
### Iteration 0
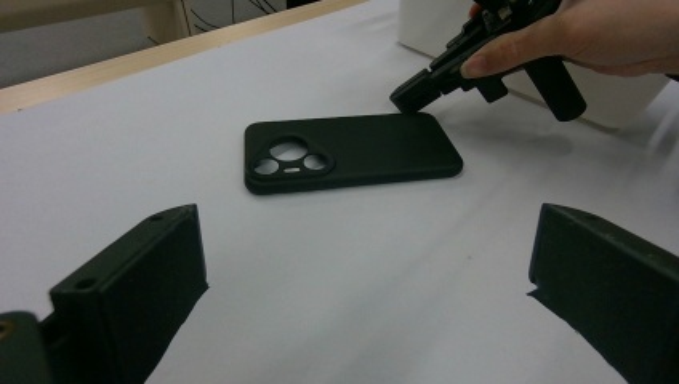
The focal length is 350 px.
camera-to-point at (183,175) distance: 10.1 in.
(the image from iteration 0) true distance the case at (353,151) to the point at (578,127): 8.9 in.
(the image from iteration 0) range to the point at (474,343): 7.2 in.

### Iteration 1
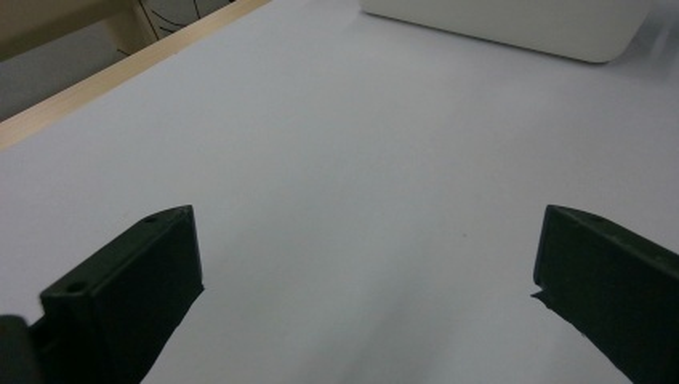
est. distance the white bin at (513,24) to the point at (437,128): 5.4 in.
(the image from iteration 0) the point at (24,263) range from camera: 7.8 in.
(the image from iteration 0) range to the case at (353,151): 10.7 in.
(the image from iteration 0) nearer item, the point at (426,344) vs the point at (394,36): The point at (426,344).
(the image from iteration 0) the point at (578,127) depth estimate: 12.9 in.
